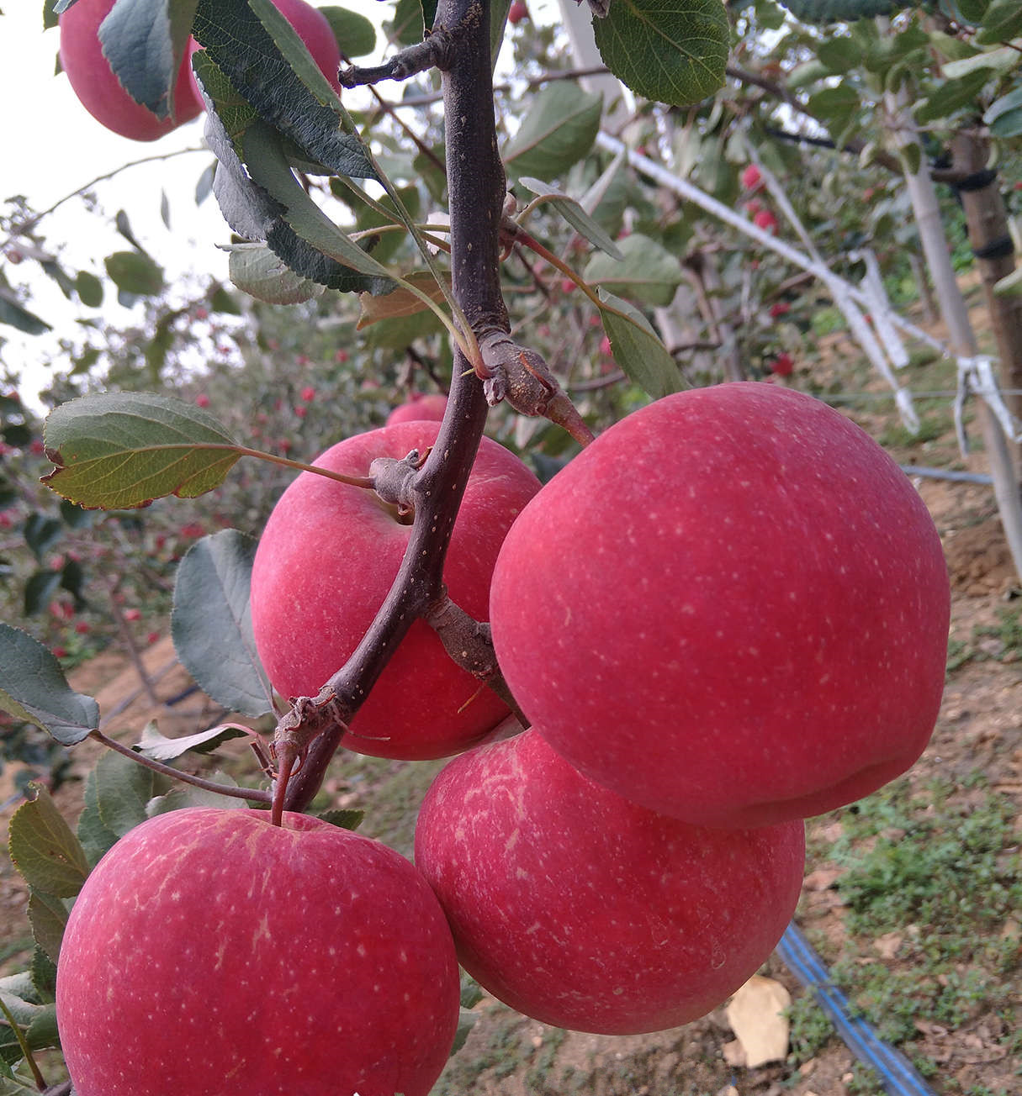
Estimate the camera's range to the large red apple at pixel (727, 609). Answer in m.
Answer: 0.250 m
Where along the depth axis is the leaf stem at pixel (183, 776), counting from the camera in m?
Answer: 0.340 m
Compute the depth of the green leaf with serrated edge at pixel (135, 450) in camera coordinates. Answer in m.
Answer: 0.313 m
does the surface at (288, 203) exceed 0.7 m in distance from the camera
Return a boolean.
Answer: false
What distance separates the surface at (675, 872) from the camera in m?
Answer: 0.295 m
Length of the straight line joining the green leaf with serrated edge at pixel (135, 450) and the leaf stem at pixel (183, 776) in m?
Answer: 0.081 m
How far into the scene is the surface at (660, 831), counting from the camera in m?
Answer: 0.295 m
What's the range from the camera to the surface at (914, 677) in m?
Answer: 0.260 m
